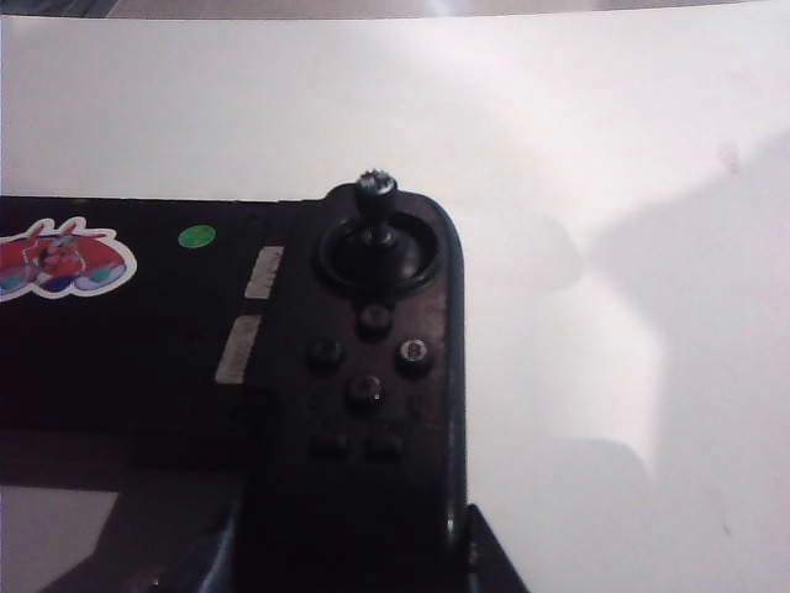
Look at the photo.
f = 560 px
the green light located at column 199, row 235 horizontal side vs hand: left
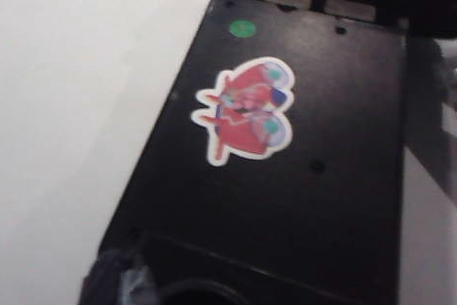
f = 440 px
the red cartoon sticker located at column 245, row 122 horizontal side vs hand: right
